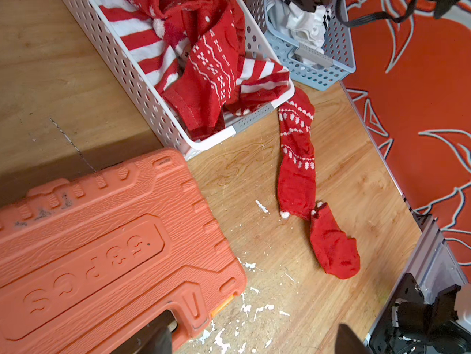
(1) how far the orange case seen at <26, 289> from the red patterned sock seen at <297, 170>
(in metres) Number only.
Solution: 0.383
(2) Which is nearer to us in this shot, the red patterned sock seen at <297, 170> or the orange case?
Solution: orange case
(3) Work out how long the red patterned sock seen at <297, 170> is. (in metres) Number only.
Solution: 0.244
